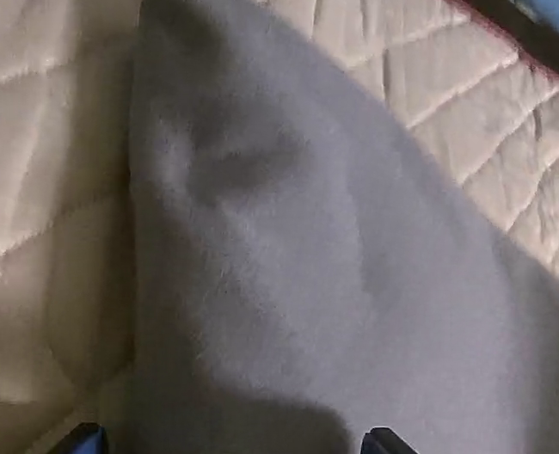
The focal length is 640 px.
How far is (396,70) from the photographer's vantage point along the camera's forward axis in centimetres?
34.1

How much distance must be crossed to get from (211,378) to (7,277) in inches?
2.31

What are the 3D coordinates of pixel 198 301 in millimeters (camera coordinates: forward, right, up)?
(154, -20, -18)

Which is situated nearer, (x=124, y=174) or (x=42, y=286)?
(x=42, y=286)

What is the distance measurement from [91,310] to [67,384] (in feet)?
0.071

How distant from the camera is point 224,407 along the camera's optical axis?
14.6 cm

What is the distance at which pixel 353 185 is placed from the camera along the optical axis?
201 millimetres

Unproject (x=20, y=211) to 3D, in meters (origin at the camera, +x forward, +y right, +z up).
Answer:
(0.161, -0.069, 0.005)

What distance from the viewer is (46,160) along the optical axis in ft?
0.560

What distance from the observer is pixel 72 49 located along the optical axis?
0.187 m

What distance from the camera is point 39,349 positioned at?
15.3cm

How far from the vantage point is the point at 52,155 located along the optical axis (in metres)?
0.172

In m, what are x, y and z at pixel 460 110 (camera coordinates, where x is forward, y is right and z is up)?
(0.385, 0.113, 0.074)

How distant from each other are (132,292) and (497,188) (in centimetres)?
28.1

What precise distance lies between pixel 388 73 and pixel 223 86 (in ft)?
0.555

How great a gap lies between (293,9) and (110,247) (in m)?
0.144

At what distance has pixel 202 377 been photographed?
14.6 cm

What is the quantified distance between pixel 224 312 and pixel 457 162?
0.241m

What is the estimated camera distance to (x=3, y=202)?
0.518 feet
